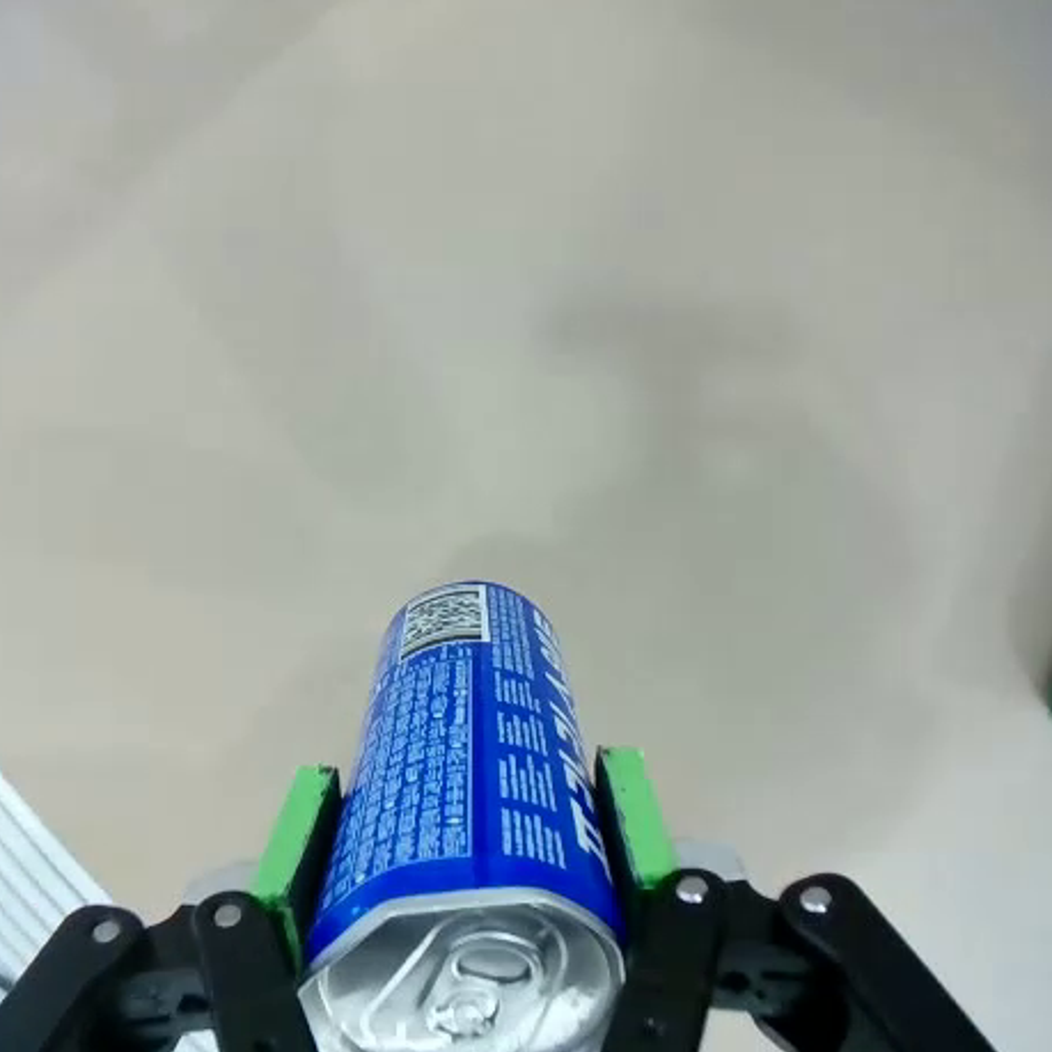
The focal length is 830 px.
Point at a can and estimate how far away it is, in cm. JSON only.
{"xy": [468, 929], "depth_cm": 9.1}
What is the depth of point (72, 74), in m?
0.266
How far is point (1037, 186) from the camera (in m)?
0.214
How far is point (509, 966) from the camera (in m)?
0.092
